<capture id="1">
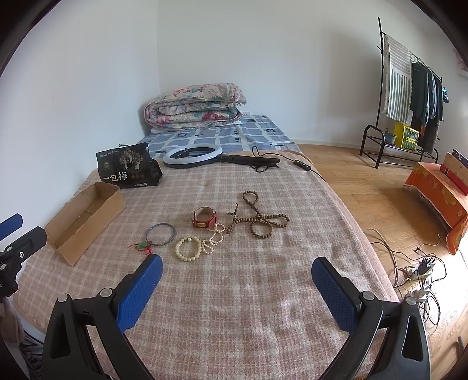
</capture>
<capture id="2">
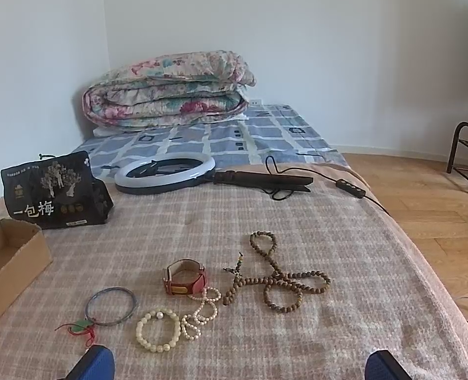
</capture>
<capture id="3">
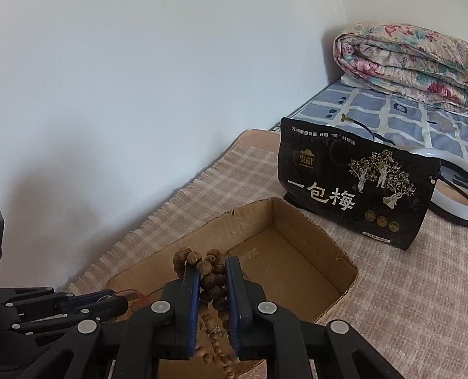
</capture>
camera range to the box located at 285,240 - 33 centimeters
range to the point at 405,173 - 24 centimeters
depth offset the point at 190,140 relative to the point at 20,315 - 36 centimeters
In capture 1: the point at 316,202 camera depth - 44 centimeters
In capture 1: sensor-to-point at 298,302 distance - 24 centimeters
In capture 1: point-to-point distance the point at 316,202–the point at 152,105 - 123 centimeters
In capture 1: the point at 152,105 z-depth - 105 centimeters
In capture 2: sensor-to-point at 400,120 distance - 176 centimeters
